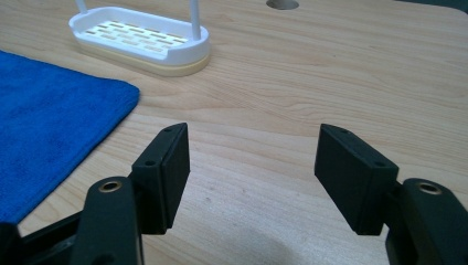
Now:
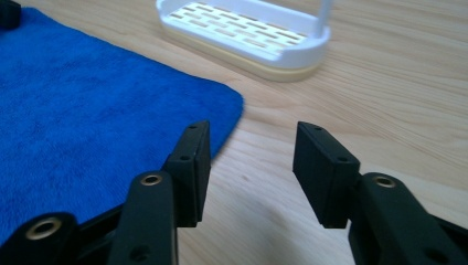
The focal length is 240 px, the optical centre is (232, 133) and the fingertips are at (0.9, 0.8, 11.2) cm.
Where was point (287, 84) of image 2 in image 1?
[179, 78]
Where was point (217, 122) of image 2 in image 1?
[112, 108]
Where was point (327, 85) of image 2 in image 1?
[210, 76]
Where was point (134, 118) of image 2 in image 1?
[42, 113]
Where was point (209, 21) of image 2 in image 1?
[118, 35]
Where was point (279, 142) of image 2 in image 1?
[166, 119]
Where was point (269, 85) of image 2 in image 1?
[164, 80]
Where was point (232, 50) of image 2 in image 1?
[133, 55]
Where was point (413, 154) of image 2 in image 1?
[265, 116]
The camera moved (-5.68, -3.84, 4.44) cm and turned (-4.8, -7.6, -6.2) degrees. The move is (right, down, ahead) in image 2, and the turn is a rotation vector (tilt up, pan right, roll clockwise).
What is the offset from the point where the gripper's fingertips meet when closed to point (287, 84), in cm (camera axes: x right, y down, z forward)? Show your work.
In image 1: (179, 78)
Lens distortion: small
Corrected for the turn = (179, 78) rotated by (4.8, 7.6, 6.2) degrees = (218, 54)
Parallax in x = 218 - 287 = -69 px
Pixels from centre = 218 - 232 = -14 px
Depth = (focal length × move right - pixels from centre × move ahead) / parallax = (240 × (-5.68) - (-14) × 4.44) / (-69) = (-1363.2 - (-62.16)) / (-69) = -1301.04 / (-69) = 18.9 cm
Right of the camera = (x - centre x) × depth / focal length = (287 - 232) × 18.9 / 240 = 4.3 cm
Down from the camera = (y - centre y) × depth / focal length = (84 - 133) × 18.9 / 240 = -3.9 cm
From the fingertips = (right, down, depth) - fingertips = (4.3, -3.9, 18.9) - (0.9, 0.8, 11.2) = (3.4, -4.7, 7.7) cm
Between the fingers? no
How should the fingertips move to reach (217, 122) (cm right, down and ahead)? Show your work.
In image 1: (112, 108)
Lens distortion: small
Corrected for the turn = (112, 108) rotated by (4.8, 7.6, 6.2) degrees = (152, 79)
Parallax in x = 152 - 217 = -65 px
Pixels from centre = 152 - 232 = -80 px
Depth = (focal length × move right - pixels from centre × move ahead) / parallax = (240 × (-5.68) - (-80) × 4.44) / (-65) = (-1363.2 - (-355.2)) / (-65) = -1008 / (-65) = 15.5 cm
Right of the camera = (x - centre x) × depth / focal length = (217 - 232) × 15.5 / 240 = -1.0 cm
Down from the camera = (y - centre y) × depth / focal length = (122 - 133) × 15.5 / 240 = -0.7 cm
From the fingertips = (right, down, depth) - fingertips = (-1.0, -0.7, 15.5) - (0.9, 0.8, 11.2) = (-1.9, -1.5, 4.3) cm
Between the fingers? no
